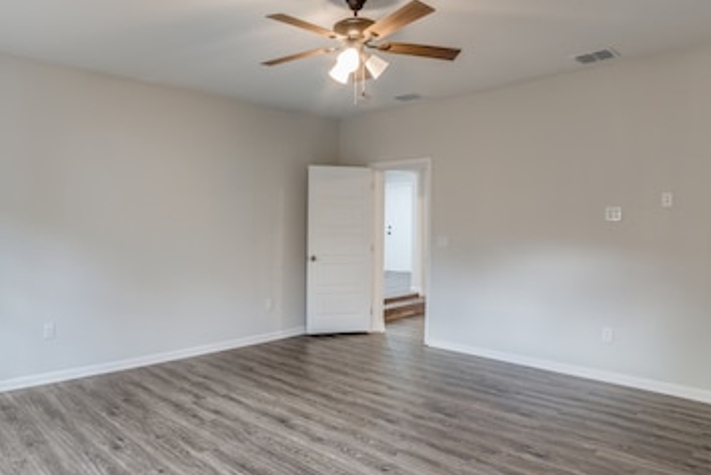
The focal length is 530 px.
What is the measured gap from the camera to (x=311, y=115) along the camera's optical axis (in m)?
6.64

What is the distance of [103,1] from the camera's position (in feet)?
10.3

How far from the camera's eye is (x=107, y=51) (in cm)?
406

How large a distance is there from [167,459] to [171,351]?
7.64 feet

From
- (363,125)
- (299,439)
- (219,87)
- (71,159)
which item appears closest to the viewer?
(299,439)

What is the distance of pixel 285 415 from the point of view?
12.6 feet

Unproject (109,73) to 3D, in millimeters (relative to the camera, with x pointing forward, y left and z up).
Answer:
(4657, 2292, 1519)

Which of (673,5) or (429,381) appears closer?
(673,5)

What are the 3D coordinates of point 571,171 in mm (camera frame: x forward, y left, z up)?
(5126, -1954, 615)

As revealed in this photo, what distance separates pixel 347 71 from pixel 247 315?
11.5 feet

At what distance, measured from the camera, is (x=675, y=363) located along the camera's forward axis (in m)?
4.60

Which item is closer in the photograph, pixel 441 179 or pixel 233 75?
pixel 233 75

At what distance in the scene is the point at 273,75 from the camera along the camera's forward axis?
15.9ft

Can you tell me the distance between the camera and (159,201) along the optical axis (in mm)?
5110

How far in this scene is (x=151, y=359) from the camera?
16.6 feet

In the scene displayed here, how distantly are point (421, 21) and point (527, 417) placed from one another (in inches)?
114

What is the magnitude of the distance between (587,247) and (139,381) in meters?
4.18

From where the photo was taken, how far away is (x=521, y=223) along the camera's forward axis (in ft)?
17.8

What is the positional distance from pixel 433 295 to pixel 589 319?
1612 millimetres

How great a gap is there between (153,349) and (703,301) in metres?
4.79

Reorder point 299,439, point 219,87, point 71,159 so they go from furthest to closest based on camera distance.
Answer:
point 219,87, point 71,159, point 299,439

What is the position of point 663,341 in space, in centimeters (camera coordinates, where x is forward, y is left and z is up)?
(464, -248, -85)

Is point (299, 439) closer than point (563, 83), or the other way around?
point (299, 439)
